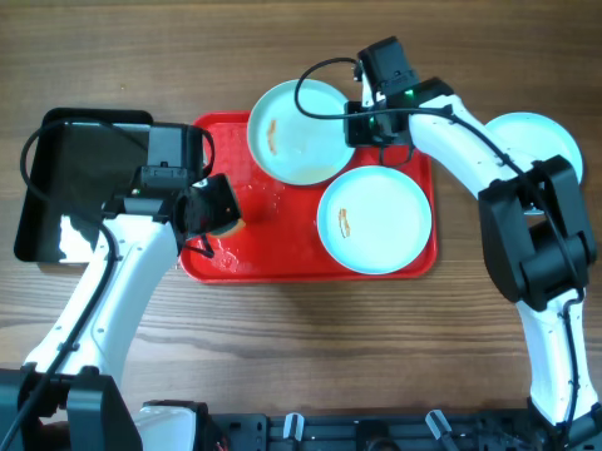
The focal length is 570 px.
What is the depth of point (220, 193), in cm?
74.8
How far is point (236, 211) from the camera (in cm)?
74.9
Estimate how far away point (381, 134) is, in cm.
82.6
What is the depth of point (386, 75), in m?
0.74
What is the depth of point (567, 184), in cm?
53.9
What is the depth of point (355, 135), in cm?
85.7
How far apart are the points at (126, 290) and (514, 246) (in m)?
0.35
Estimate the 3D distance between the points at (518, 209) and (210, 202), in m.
0.38
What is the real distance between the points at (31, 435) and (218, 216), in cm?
36.0
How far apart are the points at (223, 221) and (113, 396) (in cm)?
36.0
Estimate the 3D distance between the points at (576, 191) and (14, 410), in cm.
49.9
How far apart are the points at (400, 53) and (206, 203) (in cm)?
31.5
